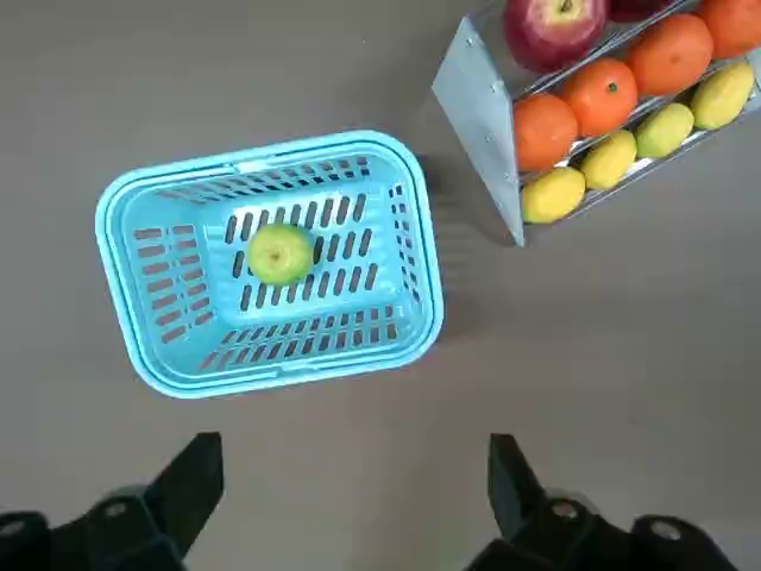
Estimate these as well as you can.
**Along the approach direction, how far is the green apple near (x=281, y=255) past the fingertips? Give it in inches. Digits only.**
16.2

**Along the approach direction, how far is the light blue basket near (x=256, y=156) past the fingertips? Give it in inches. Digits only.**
11.7

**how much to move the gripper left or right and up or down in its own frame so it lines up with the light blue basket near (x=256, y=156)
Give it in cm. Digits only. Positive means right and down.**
-11.6, -14.2

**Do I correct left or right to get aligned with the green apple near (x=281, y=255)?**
left

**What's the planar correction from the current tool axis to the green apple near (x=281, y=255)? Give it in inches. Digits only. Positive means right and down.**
-4.8, -1.7

